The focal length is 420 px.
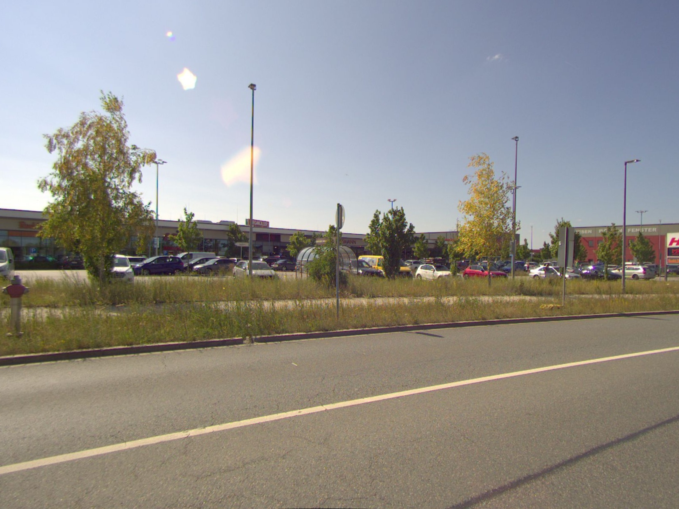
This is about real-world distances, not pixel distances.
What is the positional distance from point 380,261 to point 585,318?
15.0 metres

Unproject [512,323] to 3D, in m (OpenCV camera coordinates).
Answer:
(4.26, 1.65, 10.43)

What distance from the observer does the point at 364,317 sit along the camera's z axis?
9664 millimetres

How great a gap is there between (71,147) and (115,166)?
6.43ft

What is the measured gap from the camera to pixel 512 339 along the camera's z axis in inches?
328

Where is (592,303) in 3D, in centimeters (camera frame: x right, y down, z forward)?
(866, 160, 1456)

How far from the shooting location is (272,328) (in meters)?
8.37

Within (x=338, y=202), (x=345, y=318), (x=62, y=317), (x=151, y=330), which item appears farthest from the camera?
(x=338, y=202)

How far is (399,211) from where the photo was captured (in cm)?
2652

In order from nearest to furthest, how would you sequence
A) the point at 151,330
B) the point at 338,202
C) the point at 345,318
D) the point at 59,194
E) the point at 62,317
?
the point at 151,330, the point at 62,317, the point at 345,318, the point at 338,202, the point at 59,194

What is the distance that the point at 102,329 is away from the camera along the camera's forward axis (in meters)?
7.22

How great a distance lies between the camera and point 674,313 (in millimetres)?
14008

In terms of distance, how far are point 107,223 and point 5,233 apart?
48.7m

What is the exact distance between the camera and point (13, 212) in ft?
151

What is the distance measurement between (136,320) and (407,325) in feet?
18.9

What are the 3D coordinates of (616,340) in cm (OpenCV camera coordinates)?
(546, 163, 839)

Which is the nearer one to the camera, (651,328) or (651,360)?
(651,360)

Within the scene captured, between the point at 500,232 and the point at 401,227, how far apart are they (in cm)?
646

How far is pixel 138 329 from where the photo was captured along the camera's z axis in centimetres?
707

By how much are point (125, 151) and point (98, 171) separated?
1.39m

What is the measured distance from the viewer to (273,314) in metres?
9.52

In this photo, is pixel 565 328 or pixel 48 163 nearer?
pixel 565 328

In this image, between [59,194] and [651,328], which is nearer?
[651,328]
